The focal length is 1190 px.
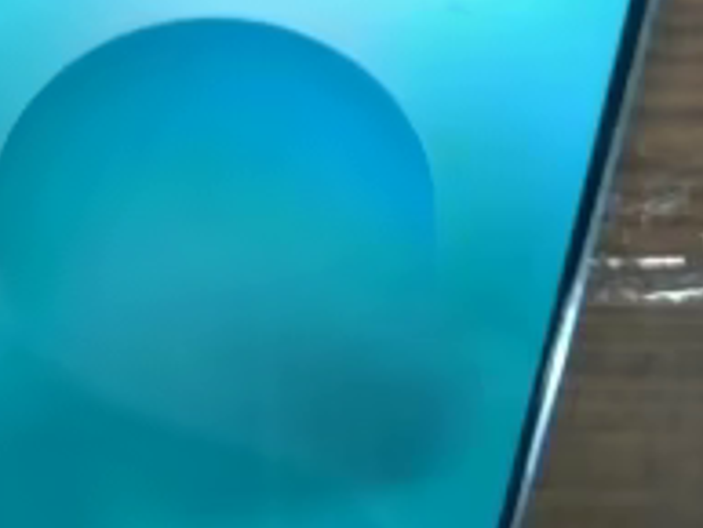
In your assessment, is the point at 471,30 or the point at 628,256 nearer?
the point at 471,30

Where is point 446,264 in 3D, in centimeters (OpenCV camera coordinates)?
(0.8, 0.0, 11.2)

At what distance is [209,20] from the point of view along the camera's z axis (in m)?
0.10

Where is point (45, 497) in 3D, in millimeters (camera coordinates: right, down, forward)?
(-32, 24, 120)

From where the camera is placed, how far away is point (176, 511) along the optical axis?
12.2 cm

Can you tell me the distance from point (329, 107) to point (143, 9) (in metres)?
0.02

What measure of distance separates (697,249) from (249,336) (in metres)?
0.05

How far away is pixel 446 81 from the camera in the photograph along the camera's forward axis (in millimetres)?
103

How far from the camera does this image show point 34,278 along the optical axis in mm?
107

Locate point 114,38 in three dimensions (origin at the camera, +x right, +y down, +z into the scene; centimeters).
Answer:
(-2.0, -1.9, 9.7)

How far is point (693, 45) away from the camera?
115mm

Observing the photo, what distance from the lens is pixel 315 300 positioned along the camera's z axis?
11.2cm

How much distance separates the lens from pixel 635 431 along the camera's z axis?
137mm

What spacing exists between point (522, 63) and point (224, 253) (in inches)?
1.23

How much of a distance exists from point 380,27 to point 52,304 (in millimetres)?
39

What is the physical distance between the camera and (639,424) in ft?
0.45

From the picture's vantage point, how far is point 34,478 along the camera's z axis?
118 mm
